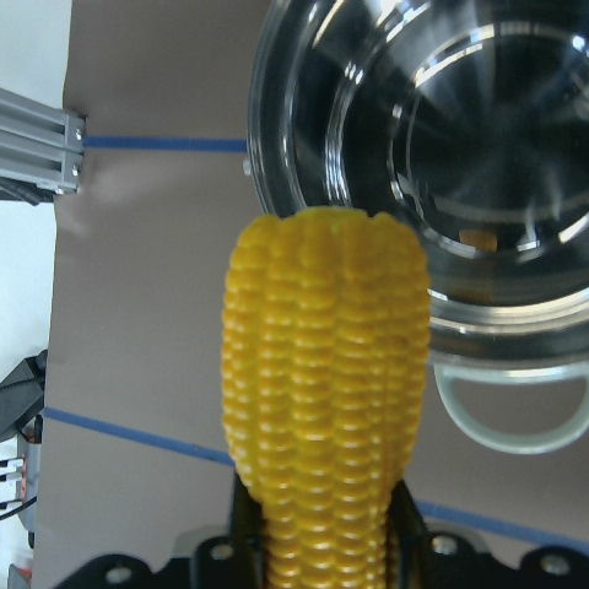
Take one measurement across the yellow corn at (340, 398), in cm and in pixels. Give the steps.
True span ≈ 4.4 cm
Endpoints: (223, 398), (421, 398)
Span in the image = 421 - 223 = 198 px
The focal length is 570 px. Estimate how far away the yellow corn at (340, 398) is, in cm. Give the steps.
Depth = focal length × true span / span in the image = 570 × 4.4 / 198 = 12.7 cm
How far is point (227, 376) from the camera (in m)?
0.130
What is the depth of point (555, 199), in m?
0.314
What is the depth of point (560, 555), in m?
0.105
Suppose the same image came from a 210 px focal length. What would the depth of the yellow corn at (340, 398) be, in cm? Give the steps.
Depth = focal length × true span / span in the image = 210 × 4.4 / 198 = 4.7 cm
